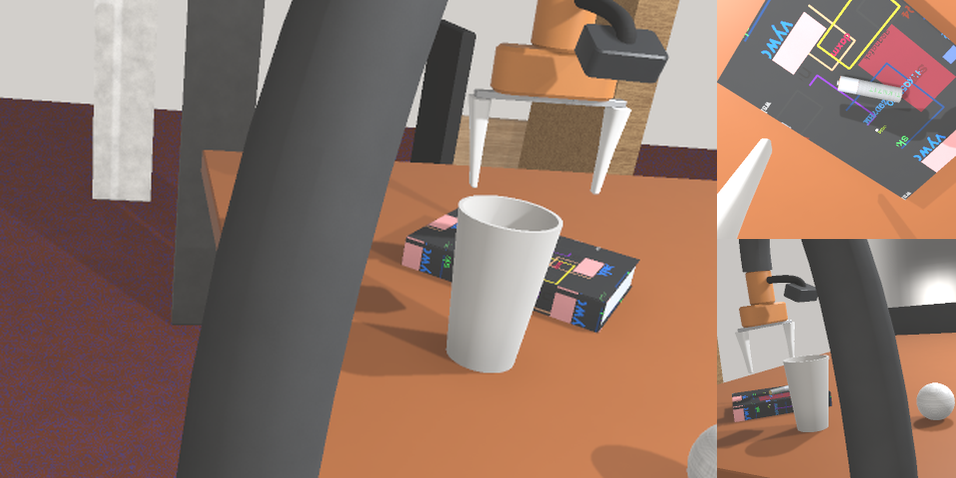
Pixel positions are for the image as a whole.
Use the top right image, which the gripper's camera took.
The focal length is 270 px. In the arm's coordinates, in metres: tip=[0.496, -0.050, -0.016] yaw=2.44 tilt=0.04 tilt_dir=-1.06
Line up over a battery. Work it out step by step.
Battery: pixel (869, 89)
Going straight down, the gripper lands at: (867, 102)
Error right in the picture ~ 0.001 m
Error up in the picture ~ 0.015 m
Picture right, in the arm's axes = (cos(yaw), sin(yaw)) = (cos(2.44), sin(2.44)) = (-0.764, 0.645)
Picture up, in the arm's axes = (-sin(yaw), cos(yaw)) = (-0.645, -0.764)
Move = error right * picture right + error up * picture up = 0.001 * (-0.764, 0.645) + 0.015 * (-0.645, -0.764) = (-0.010, -0.011) m
Goal = tip + move = (0.496, -0.050) + (-0.010, -0.011) = (0.486, -0.061) m
Length of the move = sqrt((-0.010)**2 + (-0.011)**2) = 0.015 m
Lined up already (within 0.02 m)? 0.015 < 0.02, so yes
